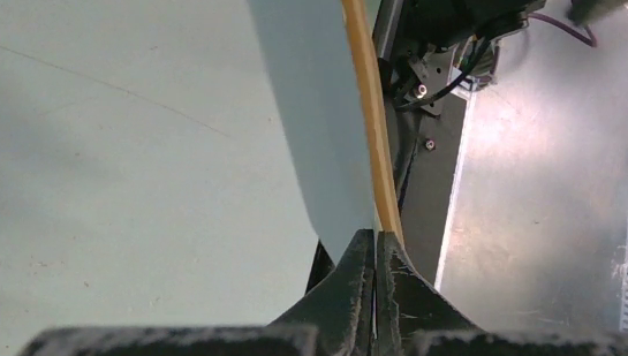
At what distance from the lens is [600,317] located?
1.987ft

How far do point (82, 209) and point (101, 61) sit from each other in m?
0.105

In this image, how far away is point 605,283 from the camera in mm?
620

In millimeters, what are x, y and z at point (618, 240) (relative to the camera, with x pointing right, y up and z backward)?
(429, -88, -646)

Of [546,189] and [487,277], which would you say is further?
[546,189]

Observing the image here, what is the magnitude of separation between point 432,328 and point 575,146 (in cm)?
64.2

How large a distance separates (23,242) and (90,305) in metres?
0.057

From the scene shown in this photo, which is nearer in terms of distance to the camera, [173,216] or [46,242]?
[46,242]

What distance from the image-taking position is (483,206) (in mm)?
527

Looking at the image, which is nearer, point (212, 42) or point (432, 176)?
point (212, 42)

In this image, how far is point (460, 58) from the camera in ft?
1.754

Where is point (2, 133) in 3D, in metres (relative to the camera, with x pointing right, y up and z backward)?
(-0.194, 0.028, -0.341)

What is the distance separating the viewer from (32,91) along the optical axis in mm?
352

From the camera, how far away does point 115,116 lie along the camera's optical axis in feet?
1.223

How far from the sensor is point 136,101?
0.380m

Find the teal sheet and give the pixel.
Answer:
(294, 76)

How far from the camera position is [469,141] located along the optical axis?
52.9 cm

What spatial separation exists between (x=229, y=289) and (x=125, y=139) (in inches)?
5.28
